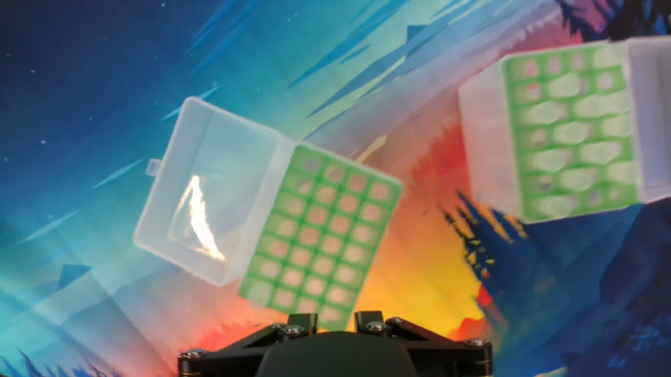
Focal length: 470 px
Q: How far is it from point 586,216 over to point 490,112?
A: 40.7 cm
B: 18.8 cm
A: B
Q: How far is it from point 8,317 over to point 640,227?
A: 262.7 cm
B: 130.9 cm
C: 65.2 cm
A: C
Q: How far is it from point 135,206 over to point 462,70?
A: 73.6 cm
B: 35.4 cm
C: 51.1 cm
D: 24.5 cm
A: B
